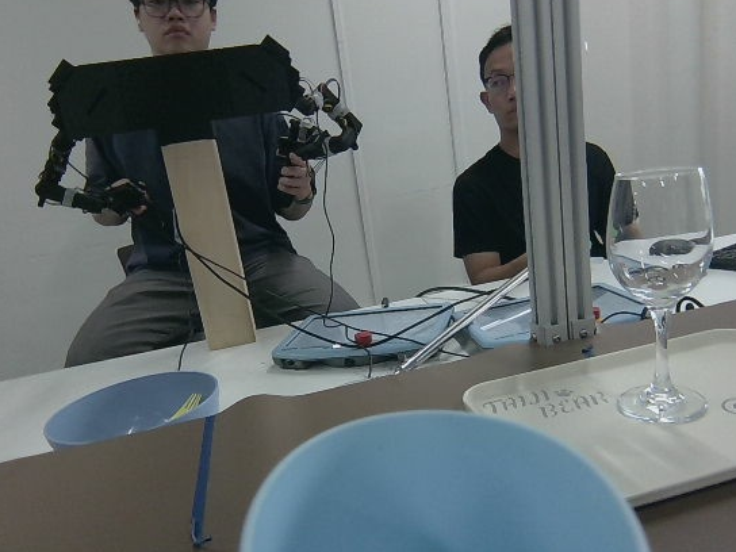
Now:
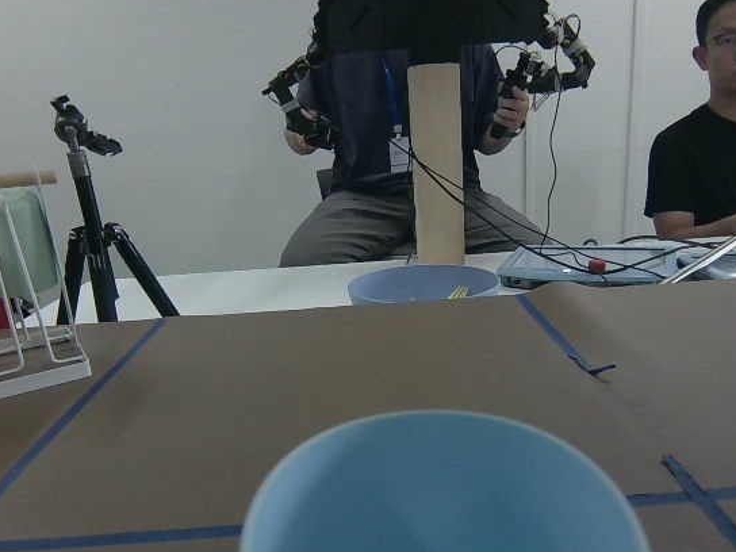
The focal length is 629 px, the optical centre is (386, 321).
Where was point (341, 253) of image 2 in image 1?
[134, 342]
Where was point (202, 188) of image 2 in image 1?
[19, 270]
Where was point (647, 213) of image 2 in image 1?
[457, 255]
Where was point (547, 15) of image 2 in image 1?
[302, 82]
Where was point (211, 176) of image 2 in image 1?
[27, 256]
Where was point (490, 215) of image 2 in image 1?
[291, 281]
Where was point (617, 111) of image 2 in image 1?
[442, 149]
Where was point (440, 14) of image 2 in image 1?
[182, 93]
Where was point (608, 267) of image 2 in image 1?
[374, 338]
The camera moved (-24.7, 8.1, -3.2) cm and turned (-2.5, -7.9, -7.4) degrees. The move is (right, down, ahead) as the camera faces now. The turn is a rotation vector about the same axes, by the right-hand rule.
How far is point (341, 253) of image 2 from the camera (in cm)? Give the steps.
Same point in image 1: (134, 342)
Lens distortion: small
Without the rotation = (134, 342) rotated by (2.5, 7.9, 7.4) degrees = (231, 288)
Disparity in x = 231 - 341 = -110 px
Pixels from centre = 231 - 386 = -155 px
Depth = (focal length * move right - pixels from centre * move ahead) / disparity = (629 * (-24.7) - (-155) * (-3.2)) / (-110) = (-15536.3 - 496) / (-110) = -16032.3 / (-110) = 145.7 cm
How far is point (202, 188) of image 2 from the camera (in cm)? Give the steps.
Same point in image 1: (19, 270)
Lens distortion: small
Without the rotation = (19, 270) rotated by (2.5, 7.9, 7.4) degrees = (136, 208)
Disparity in x = 136 - 202 = -66 px
Pixels from centre = 136 - 386 = -250 px
Depth = (focal length * move right - pixels from centre * move ahead) / disparity = (629 * (-24.7) - (-250) * (-3.2)) / (-66) = (-15536.3 - 800) / (-66) = -16336.3 / (-66) = 247.5 cm
